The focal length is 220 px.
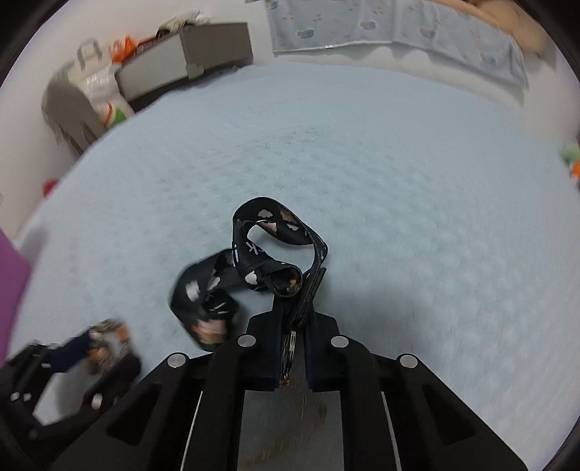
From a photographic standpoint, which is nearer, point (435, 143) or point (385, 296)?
point (385, 296)

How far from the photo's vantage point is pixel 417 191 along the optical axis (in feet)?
0.549

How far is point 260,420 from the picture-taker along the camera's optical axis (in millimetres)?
84

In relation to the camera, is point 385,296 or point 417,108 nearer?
point 385,296

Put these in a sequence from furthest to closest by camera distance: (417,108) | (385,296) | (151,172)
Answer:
(417,108) → (151,172) → (385,296)

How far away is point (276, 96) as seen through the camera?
35.3 centimetres

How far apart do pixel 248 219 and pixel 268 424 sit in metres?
0.115

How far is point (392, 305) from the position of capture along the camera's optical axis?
11.4 cm

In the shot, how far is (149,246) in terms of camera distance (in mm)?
157

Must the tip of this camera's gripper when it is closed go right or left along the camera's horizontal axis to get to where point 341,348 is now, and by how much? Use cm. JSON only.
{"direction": "right", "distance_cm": 1.7}

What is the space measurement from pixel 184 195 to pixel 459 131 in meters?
0.406

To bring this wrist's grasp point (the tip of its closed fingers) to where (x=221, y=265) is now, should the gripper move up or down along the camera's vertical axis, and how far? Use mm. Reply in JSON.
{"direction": "up", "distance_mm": 27}

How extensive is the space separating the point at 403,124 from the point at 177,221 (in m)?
0.307

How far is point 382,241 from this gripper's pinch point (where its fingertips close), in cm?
7.3

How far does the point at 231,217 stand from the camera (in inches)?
6.51

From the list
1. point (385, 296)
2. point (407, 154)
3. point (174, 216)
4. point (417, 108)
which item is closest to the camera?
point (385, 296)

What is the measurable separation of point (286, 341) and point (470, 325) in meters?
0.111

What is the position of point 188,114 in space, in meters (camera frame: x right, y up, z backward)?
(-0.219, 0.282, -0.374)

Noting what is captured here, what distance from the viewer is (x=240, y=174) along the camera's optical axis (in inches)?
7.84

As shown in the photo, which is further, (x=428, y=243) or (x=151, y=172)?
(x=151, y=172)

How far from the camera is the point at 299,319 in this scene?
100 millimetres

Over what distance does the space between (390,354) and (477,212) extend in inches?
6.08

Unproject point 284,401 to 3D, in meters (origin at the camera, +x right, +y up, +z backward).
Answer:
(-0.004, -0.075, -0.090)

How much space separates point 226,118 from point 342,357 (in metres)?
0.364

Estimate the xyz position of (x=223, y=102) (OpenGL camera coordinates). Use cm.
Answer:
(-14.3, 30.5, -38.1)

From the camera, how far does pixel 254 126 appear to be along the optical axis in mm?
268

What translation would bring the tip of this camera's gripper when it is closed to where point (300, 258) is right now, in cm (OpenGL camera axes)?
(0.4, 3.0, -0.7)
